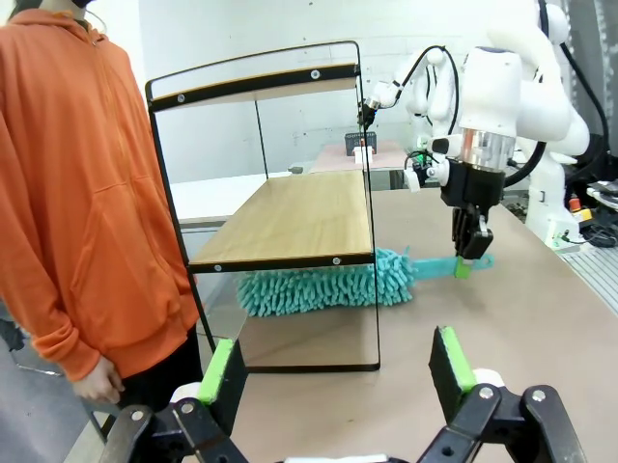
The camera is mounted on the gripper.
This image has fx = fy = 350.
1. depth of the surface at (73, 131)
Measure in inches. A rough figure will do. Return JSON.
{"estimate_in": 17}
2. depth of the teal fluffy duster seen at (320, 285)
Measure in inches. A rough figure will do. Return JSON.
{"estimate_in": 22}
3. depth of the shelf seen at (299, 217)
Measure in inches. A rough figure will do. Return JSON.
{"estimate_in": 18}
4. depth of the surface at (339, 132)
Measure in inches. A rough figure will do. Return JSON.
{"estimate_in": 139}
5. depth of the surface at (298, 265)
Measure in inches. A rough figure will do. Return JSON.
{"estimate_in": 14}
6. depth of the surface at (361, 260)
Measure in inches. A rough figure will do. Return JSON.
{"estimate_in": 14}
